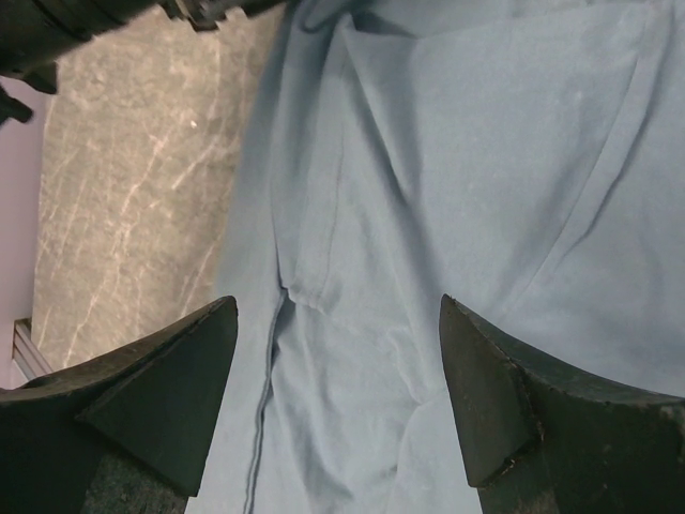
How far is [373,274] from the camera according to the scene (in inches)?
10.82

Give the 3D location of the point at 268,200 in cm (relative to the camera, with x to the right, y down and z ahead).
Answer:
(-6.4, -4.2, 32.5)

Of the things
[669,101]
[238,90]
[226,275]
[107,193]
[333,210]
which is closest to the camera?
[669,101]

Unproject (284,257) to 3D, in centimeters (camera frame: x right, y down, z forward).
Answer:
(-5.0, 0.2, 31.9)

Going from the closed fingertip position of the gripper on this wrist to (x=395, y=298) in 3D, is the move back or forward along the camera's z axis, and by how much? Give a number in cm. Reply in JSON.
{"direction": "forward", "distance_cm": 11.7}

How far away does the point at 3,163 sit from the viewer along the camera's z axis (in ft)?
1.90

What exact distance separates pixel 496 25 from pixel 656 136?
3.79 inches

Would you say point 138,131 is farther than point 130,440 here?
Yes

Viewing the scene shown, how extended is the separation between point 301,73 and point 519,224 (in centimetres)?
18.2

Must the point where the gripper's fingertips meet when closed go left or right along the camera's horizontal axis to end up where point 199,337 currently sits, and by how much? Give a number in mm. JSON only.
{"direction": "left", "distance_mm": 36}

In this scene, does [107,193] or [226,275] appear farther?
[107,193]

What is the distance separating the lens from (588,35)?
0.20 meters

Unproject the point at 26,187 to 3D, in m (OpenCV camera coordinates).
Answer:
(-0.479, -0.098, 0.613)

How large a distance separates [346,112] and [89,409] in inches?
9.61

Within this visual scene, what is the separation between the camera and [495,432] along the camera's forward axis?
90 millimetres

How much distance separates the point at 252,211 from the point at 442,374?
192 mm

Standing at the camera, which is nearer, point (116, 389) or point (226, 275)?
point (116, 389)

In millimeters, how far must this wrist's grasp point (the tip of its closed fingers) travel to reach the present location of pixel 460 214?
120

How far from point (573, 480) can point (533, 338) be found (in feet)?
0.57

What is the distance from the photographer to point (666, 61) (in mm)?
180

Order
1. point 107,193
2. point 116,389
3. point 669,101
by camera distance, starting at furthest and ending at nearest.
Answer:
point 107,193, point 669,101, point 116,389

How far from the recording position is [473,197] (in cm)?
23.4

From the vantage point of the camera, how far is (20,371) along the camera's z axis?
2.246ft

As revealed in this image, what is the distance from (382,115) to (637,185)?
144 mm

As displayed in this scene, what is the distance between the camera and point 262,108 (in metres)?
0.32

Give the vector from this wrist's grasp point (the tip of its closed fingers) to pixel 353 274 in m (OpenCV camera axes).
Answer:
(0.007, -0.005, 0.134)

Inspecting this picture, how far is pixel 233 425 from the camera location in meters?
0.36
